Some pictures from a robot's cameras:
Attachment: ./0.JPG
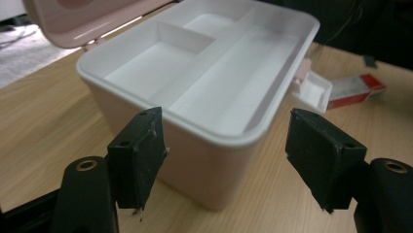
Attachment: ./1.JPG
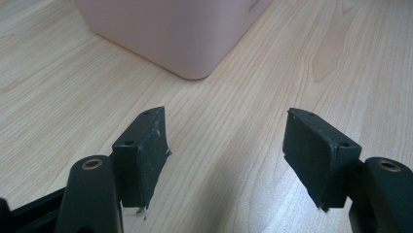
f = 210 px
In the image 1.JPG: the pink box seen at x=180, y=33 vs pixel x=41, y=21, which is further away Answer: pixel x=41, y=21
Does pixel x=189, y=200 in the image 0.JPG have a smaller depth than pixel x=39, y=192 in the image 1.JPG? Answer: no
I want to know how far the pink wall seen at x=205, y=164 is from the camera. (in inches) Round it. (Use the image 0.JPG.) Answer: 6 inches
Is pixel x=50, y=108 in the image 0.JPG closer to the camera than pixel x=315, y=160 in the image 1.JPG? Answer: no
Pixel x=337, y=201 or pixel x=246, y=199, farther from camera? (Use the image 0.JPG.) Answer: pixel x=246, y=199
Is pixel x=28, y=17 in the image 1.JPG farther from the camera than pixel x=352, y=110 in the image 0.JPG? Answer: no
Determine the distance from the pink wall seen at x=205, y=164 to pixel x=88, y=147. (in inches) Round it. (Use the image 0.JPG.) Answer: 7 inches
